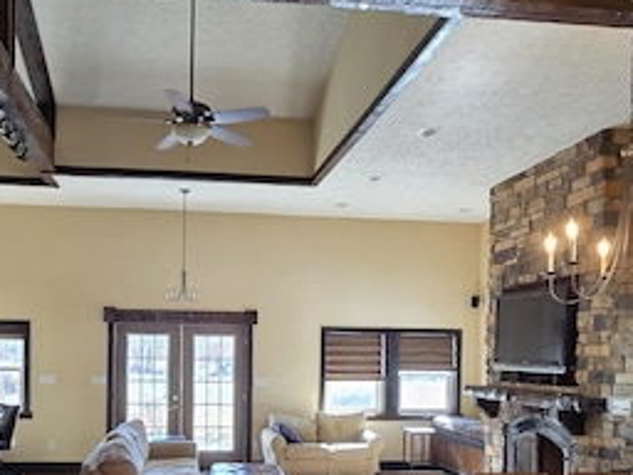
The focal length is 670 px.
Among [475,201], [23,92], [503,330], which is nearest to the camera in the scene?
[23,92]

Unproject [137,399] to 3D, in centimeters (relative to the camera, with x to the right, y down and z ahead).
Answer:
(-236, 214, 831)

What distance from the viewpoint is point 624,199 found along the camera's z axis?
18.5 feet

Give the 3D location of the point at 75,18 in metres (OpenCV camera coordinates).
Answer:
(-2.12, -1.83, 6.04)

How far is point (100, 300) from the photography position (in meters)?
8.37

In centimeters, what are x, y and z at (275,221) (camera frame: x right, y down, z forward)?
(-59, -14, 912)

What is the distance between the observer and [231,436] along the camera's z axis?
28.0ft

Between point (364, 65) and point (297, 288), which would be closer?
point (364, 65)

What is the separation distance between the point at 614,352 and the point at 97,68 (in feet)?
17.1

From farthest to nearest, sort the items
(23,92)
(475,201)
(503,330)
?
(475,201), (503,330), (23,92)

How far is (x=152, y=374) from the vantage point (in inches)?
331

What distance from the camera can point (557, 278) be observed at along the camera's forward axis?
596 centimetres

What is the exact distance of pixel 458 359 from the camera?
9.41m

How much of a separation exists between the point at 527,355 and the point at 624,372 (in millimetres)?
1052

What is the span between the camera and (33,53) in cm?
604

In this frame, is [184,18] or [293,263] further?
[293,263]

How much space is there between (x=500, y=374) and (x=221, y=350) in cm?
360

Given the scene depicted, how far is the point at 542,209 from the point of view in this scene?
254 inches

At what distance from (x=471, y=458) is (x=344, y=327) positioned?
7.75 feet

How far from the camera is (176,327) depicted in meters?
8.57

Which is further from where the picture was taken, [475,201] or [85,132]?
[475,201]

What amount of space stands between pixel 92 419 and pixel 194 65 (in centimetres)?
449

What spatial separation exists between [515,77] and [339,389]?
5247mm
